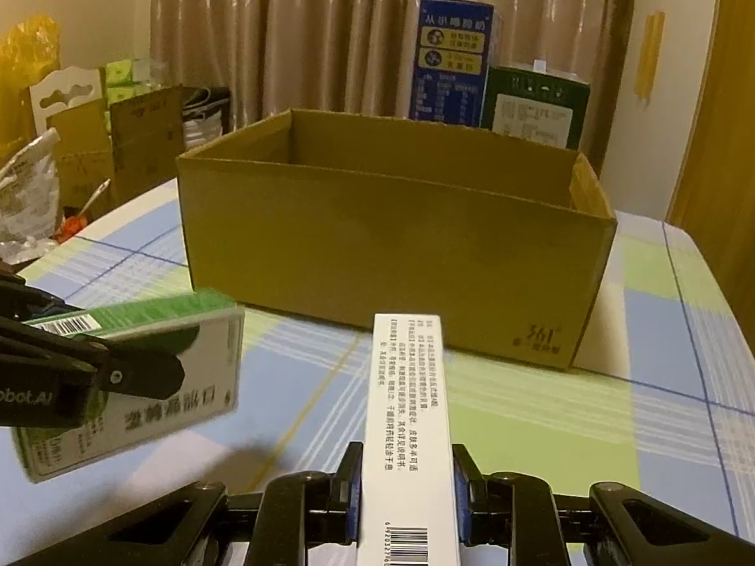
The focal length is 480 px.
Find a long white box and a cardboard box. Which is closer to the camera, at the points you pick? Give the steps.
Long white box: pixel (407, 411), depth: about 13.2 cm
Cardboard box: pixel (394, 246), depth: about 32.6 cm
Depths: 13.2 < 32.6
Closer to the camera: long white box
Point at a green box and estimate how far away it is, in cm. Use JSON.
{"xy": [213, 355], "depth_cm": 19.4}
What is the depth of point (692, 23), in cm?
56.8
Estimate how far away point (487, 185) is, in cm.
48.7
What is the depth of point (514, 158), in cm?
46.1
